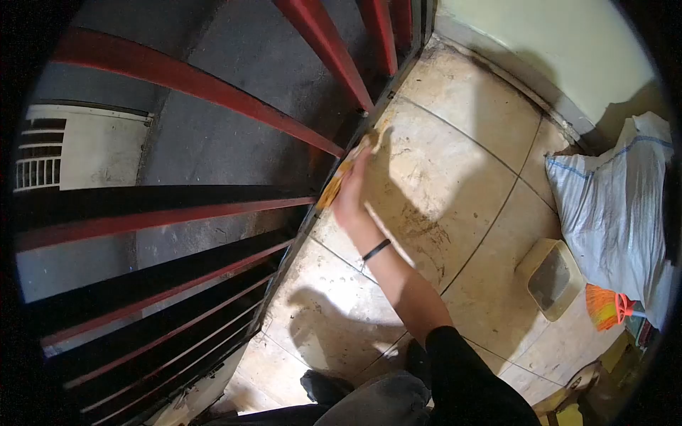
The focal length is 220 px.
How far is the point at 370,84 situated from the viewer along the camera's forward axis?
0.350 meters

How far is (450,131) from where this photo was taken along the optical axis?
42.4 centimetres

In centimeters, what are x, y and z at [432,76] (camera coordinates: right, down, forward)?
(20.1, -31.8, 41.9)

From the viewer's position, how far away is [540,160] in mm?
362

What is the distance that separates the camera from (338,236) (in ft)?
1.676

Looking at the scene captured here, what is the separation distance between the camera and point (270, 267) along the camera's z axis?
0.451 m

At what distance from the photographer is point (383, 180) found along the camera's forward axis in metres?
0.474

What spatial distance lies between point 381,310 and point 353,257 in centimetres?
15.2

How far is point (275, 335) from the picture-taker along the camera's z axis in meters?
0.589

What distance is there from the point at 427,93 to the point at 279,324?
747mm

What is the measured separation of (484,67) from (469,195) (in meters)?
0.332

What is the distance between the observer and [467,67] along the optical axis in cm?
39.0

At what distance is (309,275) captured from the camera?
53.6 centimetres

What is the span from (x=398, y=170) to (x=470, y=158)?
0.168m

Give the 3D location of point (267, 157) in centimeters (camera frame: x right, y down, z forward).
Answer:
(-26.4, -17.3, 67.0)

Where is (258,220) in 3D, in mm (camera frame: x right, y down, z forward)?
(-290, 36, 672)
